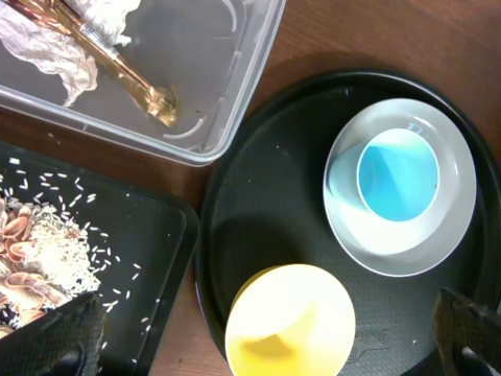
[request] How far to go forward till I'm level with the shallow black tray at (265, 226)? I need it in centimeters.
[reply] 21.8
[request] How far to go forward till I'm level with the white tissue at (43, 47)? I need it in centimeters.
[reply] 22.3
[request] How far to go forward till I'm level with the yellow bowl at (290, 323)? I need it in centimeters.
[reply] 17.7
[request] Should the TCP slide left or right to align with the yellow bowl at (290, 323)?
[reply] right
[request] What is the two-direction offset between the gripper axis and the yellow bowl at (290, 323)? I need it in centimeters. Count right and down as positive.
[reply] [1.9, 20.0]
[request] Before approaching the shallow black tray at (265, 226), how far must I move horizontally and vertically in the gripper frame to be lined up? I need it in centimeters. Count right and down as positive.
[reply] [-0.7, 11.1]
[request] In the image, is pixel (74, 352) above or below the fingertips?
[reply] Below.
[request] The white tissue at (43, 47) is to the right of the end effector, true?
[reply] No.
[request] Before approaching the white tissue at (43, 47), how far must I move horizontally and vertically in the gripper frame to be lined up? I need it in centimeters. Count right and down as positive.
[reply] [-18.5, -5.5]
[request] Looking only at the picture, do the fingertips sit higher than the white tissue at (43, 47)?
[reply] No.
